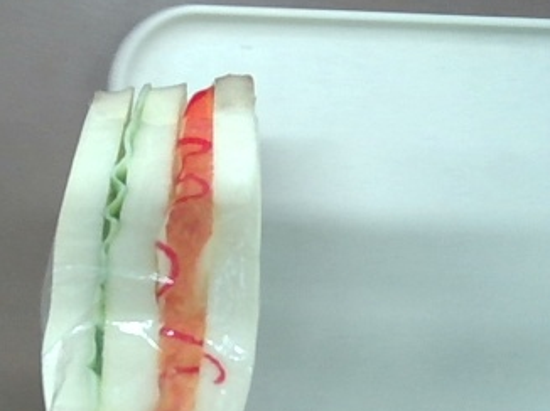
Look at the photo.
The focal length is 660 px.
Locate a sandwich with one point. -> (156, 307)
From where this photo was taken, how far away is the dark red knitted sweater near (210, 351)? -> I can't tell, because I don't see any dark red knitted sweater.
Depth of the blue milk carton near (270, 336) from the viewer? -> I can't spot any blue milk carton.
